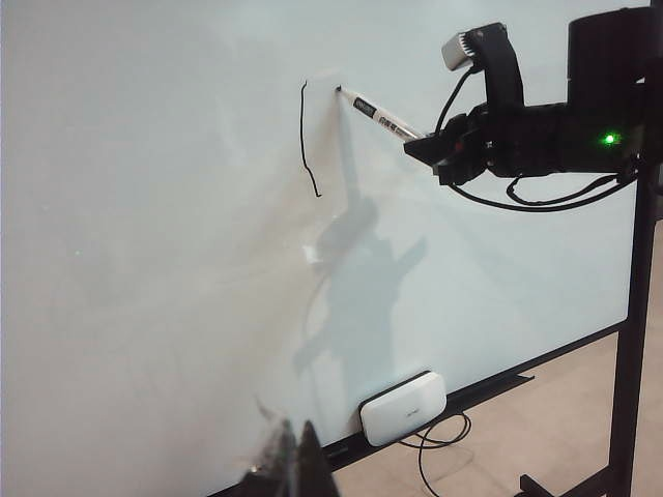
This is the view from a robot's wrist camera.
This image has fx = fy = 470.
Input: Which is nearest the camera out of the black stand post near (632, 342) and point (108, 369)?
a. the black stand post near (632, 342)
b. point (108, 369)
Output: b. point (108, 369)
Input: How far into the scene is the pen near (381, 122), counting from the camera?
a. 33.1 centimetres
b. 49.9 centimetres
c. 22.0 centimetres
Output: b. 49.9 centimetres
Input: What depth does the camera see point (523, 295) at?
a. 106.5 centimetres
b. 72.8 centimetres
Output: b. 72.8 centimetres
Input: Let me know the depth of point (487, 28).
a. 110.8 centimetres
b. 38.8 centimetres
c. 65.5 centimetres
Output: b. 38.8 centimetres
Input: distance camera point (353, 322)
a. 201.2 centimetres
b. 109.9 centimetres
c. 60.0 centimetres
d. 32.8 centimetres
Output: c. 60.0 centimetres
